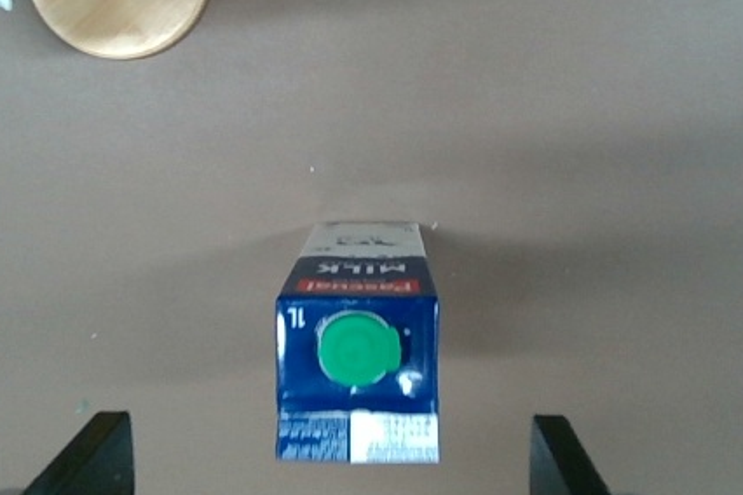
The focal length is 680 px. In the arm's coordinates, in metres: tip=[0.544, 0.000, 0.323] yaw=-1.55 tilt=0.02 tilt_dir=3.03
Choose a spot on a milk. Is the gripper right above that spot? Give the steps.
Milk: at (358, 363)
Spot straight below the gripper: (351, 305)
Error right in the image ≈ 0.004 m
Error up in the image ≈ -0.022 m
Image right, in the arm's axes = (cos(yaw), sin(yaw)) = (cos(-1.55), sin(-1.55)) = (0.021, -1.000)
Image up, in the arm's axes = (-sin(yaw), cos(yaw)) = (1.000, 0.021)
Move = error right × image right + error up × image up = 0.004 × (0.021, -1.000) + (-0.022) × (1.000, 0.021) = (-0.022, -0.004) m
Target = tip + move = (0.544, 0.000) + (-0.022, -0.004) = (0.522, -0.004) m
Length of the move = √((-0.022)² + (-0.004)²) = 0.022 m
Lined up (within 0.02 m)? 0.022 ≥ 0.02, so no
